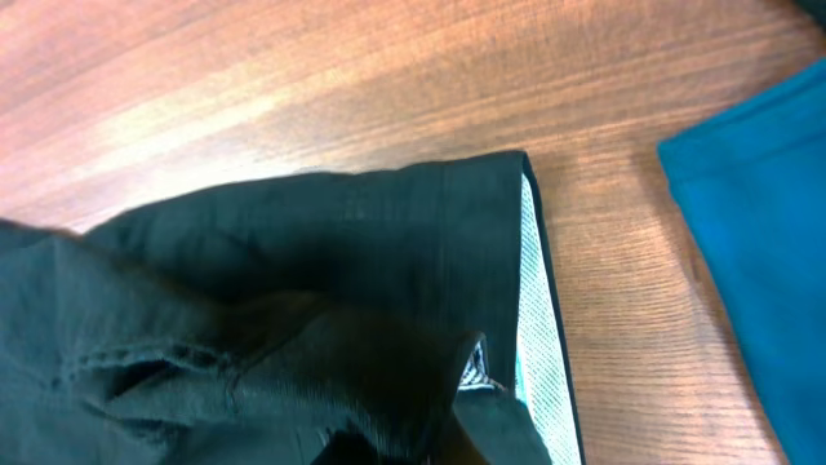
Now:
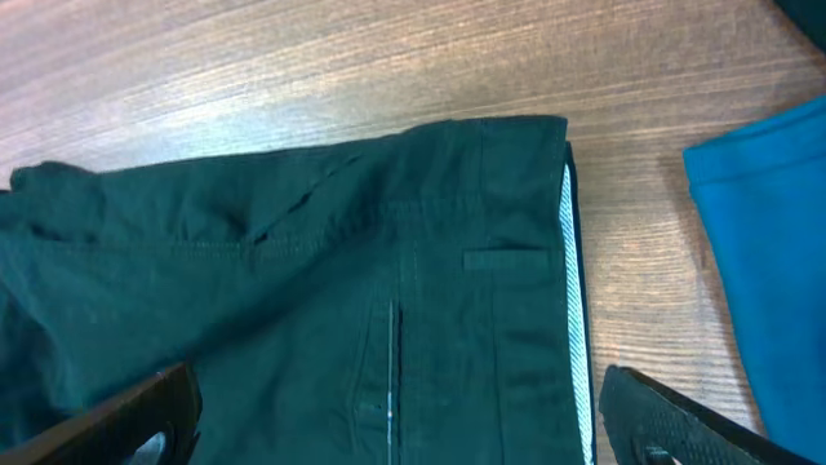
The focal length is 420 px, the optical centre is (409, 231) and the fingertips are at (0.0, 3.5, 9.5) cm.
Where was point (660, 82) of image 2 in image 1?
[622, 68]
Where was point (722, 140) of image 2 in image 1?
[698, 129]
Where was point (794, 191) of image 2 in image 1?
[789, 181]
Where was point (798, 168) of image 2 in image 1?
[791, 153]
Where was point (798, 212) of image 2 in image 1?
[796, 205]
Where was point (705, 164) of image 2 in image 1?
[683, 159]
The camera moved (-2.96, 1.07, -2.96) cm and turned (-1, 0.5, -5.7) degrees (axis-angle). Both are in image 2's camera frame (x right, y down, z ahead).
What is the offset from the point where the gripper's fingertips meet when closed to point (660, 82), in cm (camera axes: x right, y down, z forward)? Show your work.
Same point in image 1: (622, 68)
Lens distortion: small
With the camera's turn undone = (622, 68) rotated by (1, -0.5, 5.7) degrees = (634, 82)
Parallax in x = 634 - 660 = -26 px
Pixels from centre = 634 - 409 = 225 px
Depth = (focal length × move right - pixels from centre × move ahead) / parallax = (420 × (-2.96) - 225 × (-2.96)) / (-26) = (-1243.2 - (-666)) / (-26) = -577.2 / (-26) = 22.2 cm
Right of the camera ≈ 13.5 cm
Down from the camera ≈ -7.9 cm
Offset = (right, down, depth) - fingertips = (13.5, -7.9, 22.2) - (0.0, 3.5, 9.5) = (13.5, -11.4, 12.7) cm
If I closed now, would that point be between the fingertips? no
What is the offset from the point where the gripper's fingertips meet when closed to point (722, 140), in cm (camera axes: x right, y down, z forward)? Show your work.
Same point in image 1: (698, 129)
Lens distortion: small
With the camera's turn undone = (698, 129) rotated by (1, -0.5, 5.7) degrees = (703, 151)
Parallax in x = 703 - 722 = -19 px
Pixels from centre = 703 - 409 = 294 px
Depth = (focal length × move right - pixels from centre × move ahead) / parallax = (420 × (-2.96) - 294 × (-2.96)) / (-19) = (-1243.2 - (-870.24)) / (-19) = -372.96 / (-19) = 19.6 cm
Right of the camera ≈ 14.8 cm
Down from the camera ≈ -4.3 cm
Offset = (right, down, depth) - fingertips = (14.8, -4.3, 19.6) - (0.0, 3.5, 9.5) = (14.8, -7.8, 10.1) cm
If I closed now, would that point be between the fingertips? no
